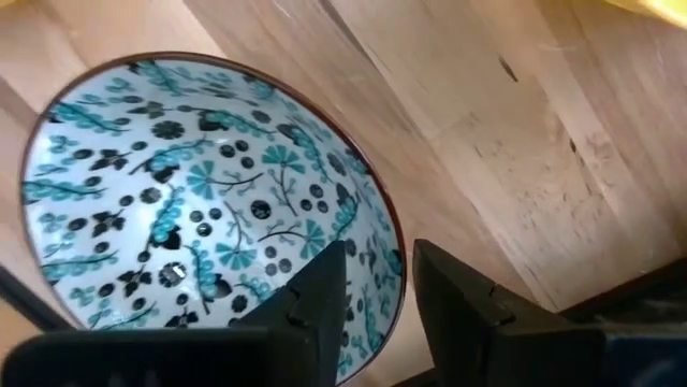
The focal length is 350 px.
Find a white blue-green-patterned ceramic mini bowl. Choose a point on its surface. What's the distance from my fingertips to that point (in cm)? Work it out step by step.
Where the fingertips would meet: at (382, 253), depth ≈ 10.9 cm
White blue-green-patterned ceramic mini bowl: at (199, 181), depth ≈ 14.1 cm
Forward = object depth − fingertip depth = 14.1 − 10.9 = 3.2 cm
Right of the fingertips ≈ -7.2 cm
Down from the fingertips ≈ -2.4 cm
Distance = √(forward² + right² + down²) = √(3.2² + (-7.2)² + (-2.4)²) = 8.2 cm
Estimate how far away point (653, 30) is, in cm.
11.6
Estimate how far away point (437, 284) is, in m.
0.08
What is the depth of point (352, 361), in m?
0.11
